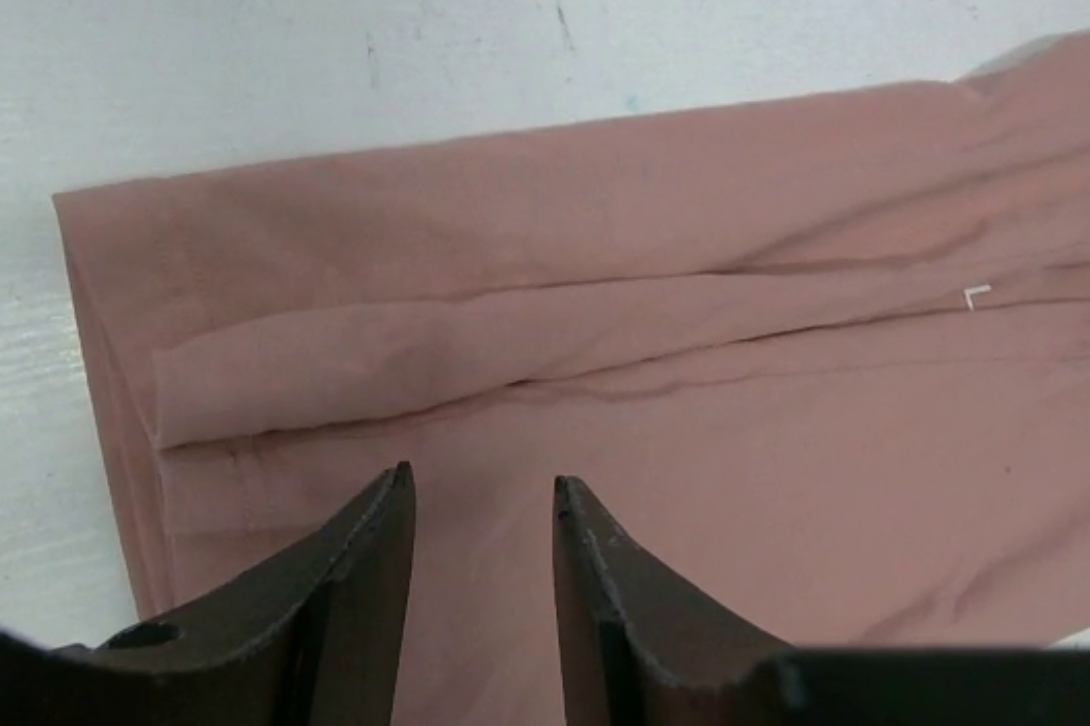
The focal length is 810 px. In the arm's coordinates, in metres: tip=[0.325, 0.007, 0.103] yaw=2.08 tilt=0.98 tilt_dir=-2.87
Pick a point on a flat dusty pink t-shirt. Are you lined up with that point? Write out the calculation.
Flat dusty pink t-shirt: at (683, 290)
Going straight down, the gripper lands at: (387, 473)
Gap right in the picture ≈ 0.094 m
Gap up in the picture ≈ 0.060 m
Picture right, in the arm's axes = (cos(yaw), sin(yaw)) = (cos(2.08), sin(2.08)) = (-0.487, 0.873)
Picture up, in the arm's axes = (-sin(yaw), cos(yaw)) = (-0.873, -0.487)
Move = gap right × picture right + gap up × picture up = 0.094 × (-0.487, 0.873) + 0.060 × (-0.873, -0.487) = (-0.098, 0.053) m
Goal = tip + move = (0.325, 0.007) + (-0.098, 0.053) = (0.227, 0.060) m
Distance to move = √((-0.098)² + 0.053²) = 0.111 m
Lined up (within 0.02 m)? 0.111 ≥ 0.02, so no
